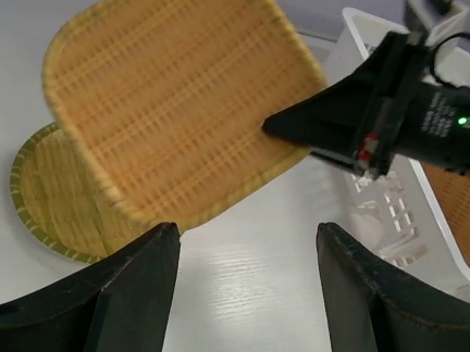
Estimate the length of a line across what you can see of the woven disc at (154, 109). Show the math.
Actual size ≈ 19.2 cm
Endpoints: (82, 157), (288, 23)
Size in the image = √((288 − 82)² + (157 − 23)²) = 246 px
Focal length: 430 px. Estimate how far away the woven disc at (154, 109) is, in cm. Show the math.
Depth = focal length × actual size / size in the image = 430 × 19.2 / 246 = 33.6 cm
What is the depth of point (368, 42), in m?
0.650
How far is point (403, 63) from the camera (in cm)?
29.5
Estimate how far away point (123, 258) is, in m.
0.106
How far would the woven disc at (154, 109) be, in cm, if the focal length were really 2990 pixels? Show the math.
Depth = focal length × actual size / size in the image = 2990 × 19.2 / 246 = 233.4 cm
